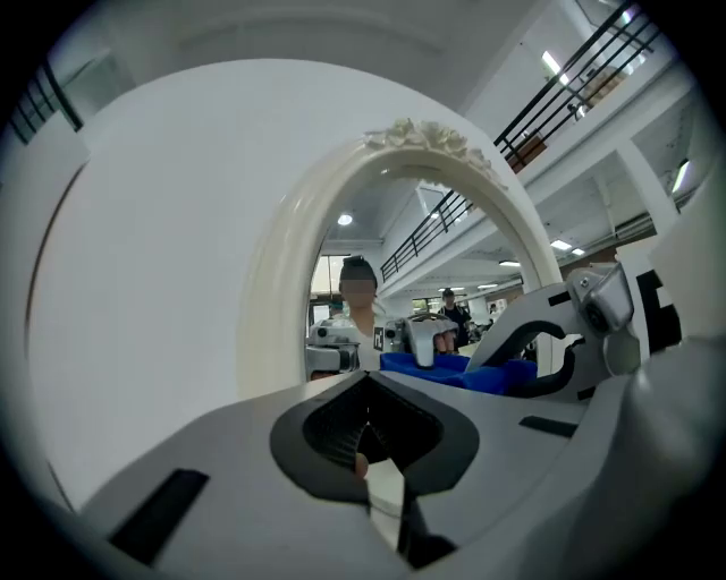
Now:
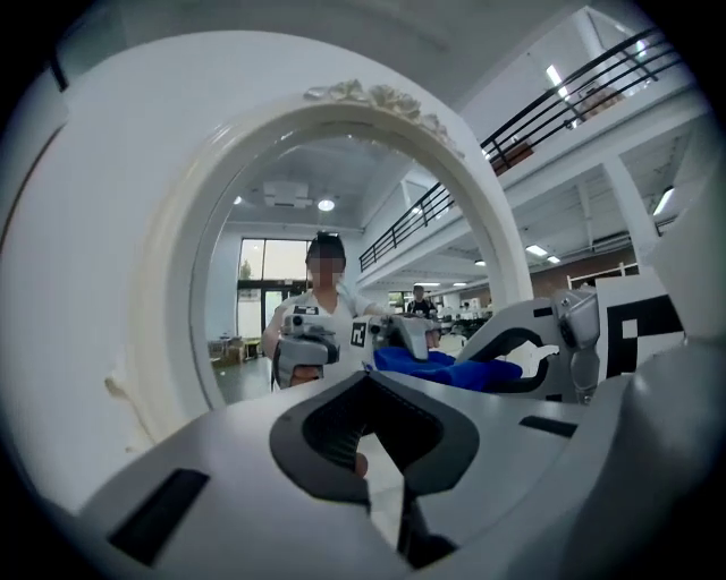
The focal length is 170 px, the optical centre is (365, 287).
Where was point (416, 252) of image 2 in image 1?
[439, 258]
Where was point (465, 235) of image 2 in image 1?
[487, 237]
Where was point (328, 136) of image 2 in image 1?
[387, 181]
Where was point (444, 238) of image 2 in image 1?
[466, 242]
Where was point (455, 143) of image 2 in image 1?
[498, 175]
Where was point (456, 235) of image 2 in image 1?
[479, 238]
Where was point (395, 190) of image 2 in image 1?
[411, 198]
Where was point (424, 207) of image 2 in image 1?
[443, 213]
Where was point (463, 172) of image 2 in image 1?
[508, 205]
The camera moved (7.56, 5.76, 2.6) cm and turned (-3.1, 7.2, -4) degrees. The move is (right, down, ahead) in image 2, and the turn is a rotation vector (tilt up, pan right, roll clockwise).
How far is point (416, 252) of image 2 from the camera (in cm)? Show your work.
Same point in image 1: (439, 258)
Lens distortion: small
With the camera's turn undone = (439, 258) rotated by (3.1, -7.2, 4) degrees = (417, 254)
Disparity in y = 254 − 252 = 2 px, too small to triangulate
Depth ≈ 366.5 cm
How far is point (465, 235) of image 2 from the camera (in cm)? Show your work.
Same point in image 1: (487, 237)
Lens distortion: too large to triangulate
Depth ≈ 249.0 cm
